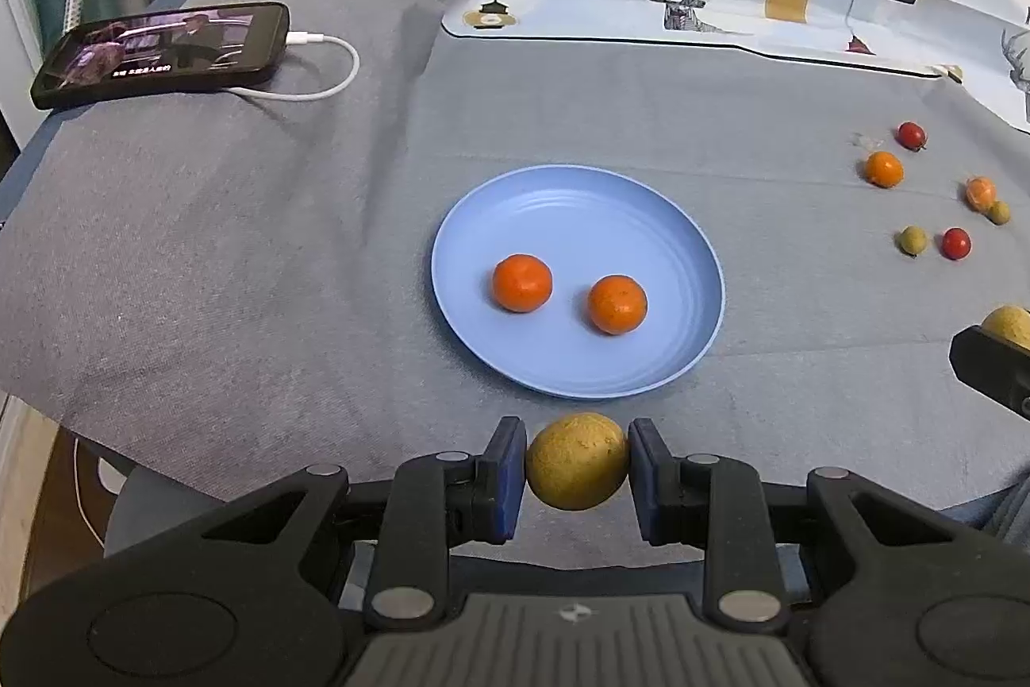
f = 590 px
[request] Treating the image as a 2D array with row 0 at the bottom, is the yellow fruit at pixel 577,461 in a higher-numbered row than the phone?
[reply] no
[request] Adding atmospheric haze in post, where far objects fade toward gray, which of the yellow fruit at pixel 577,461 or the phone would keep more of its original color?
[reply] the yellow fruit
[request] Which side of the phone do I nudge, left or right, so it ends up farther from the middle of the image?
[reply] right
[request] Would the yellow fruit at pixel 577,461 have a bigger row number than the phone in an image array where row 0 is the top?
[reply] yes
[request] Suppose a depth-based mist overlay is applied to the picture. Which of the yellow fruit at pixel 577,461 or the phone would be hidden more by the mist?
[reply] the phone
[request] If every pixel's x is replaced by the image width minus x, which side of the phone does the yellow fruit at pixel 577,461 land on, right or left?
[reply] left
